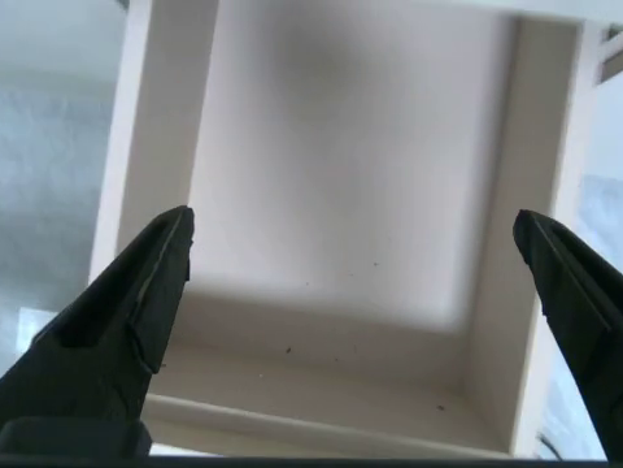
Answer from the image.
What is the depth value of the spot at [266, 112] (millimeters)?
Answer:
roughly 463 millimetres
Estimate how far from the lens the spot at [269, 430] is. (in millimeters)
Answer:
roughly 328 millimetres
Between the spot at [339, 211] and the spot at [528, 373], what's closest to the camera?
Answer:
the spot at [528, 373]
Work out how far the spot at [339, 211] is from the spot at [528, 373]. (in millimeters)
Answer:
roughly 237 millimetres
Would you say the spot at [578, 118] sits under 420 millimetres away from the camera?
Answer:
yes
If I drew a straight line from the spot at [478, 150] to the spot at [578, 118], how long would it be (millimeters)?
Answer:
roughly 143 millimetres
